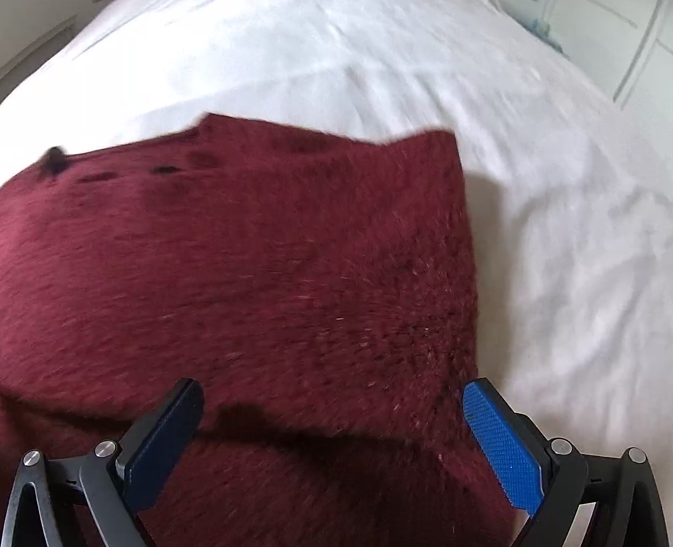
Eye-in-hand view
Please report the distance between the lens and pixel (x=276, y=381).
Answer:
About 5 in from the camera.
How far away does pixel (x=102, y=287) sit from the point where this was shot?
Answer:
The camera is 5 in from pixel (x=102, y=287).
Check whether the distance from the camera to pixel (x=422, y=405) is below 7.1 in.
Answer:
yes
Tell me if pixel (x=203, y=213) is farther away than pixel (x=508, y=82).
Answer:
no
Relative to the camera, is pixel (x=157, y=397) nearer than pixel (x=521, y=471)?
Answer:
no
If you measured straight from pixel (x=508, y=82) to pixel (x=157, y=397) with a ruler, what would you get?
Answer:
Estimated: 18 in.
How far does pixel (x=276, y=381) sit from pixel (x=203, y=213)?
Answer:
It comes to 4 in.
